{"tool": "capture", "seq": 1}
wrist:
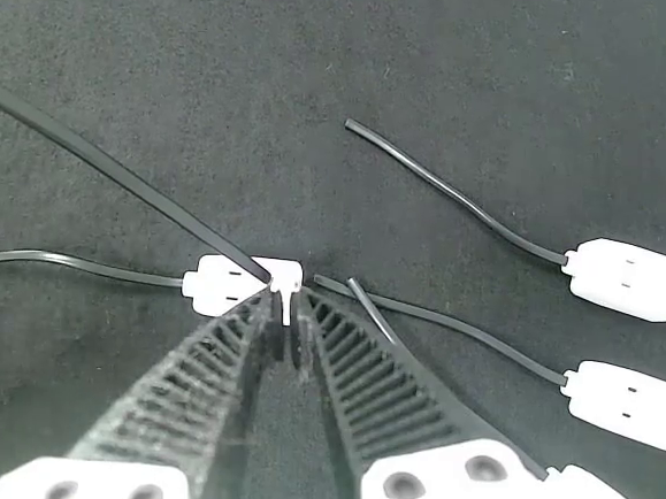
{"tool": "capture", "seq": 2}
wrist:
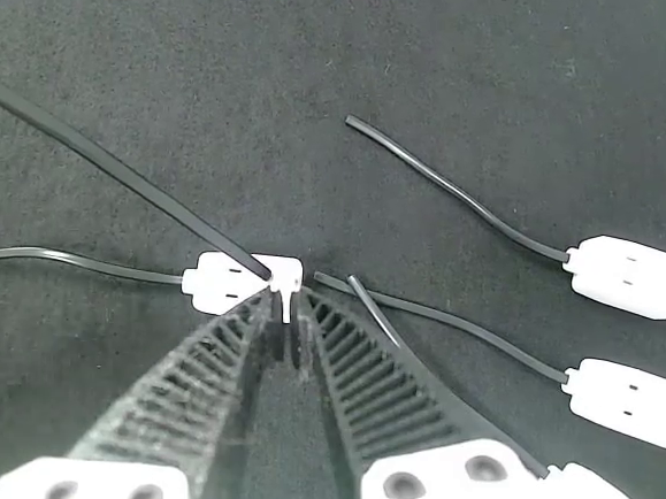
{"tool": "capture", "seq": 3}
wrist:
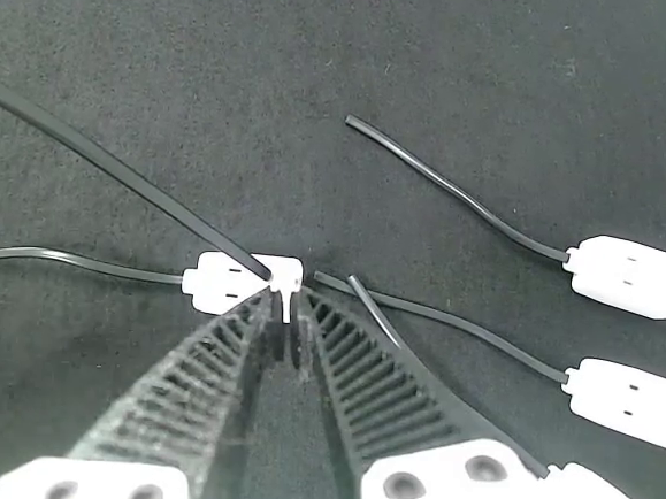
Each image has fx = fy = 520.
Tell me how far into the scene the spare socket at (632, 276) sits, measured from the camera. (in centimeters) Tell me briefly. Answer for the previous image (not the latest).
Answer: It's about 24.9 cm away.
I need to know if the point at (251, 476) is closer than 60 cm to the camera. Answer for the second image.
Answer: Yes
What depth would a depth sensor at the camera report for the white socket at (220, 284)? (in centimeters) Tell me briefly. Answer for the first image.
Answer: Depth: 24.3 cm.
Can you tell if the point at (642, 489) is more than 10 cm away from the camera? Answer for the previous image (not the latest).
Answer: Yes
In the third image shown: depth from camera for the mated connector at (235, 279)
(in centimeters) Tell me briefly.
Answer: It's about 24.2 cm away.
